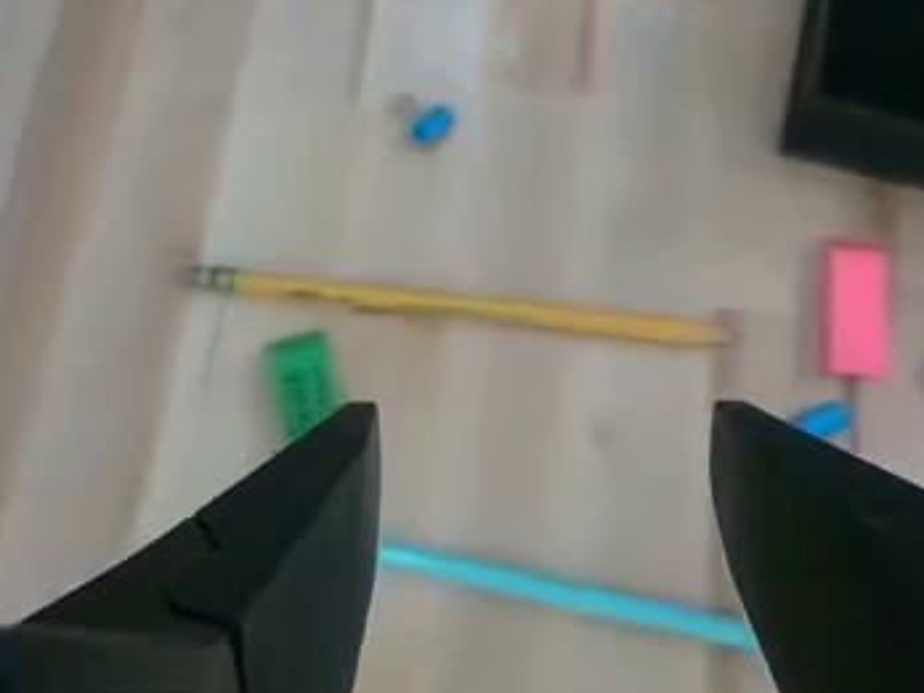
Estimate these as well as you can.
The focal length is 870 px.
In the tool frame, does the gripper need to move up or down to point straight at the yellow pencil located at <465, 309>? In the gripper frame, the vertical direction toward the yellow pencil located at <465, 309> is down.
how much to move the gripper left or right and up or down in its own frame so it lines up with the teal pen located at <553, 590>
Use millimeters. To line the gripper up with the teal pen located at <553, 590> in its own frame, it should move 10mm right and 120mm down.
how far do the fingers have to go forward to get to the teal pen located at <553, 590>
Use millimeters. 114mm more.
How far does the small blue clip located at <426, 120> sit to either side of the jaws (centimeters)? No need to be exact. 3cm left to line up with the small blue clip located at <426, 120>.
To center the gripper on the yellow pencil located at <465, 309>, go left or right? For the yellow pencil located at <465, 309>, it's left.
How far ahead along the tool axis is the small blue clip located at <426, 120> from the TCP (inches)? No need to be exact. 9in more.
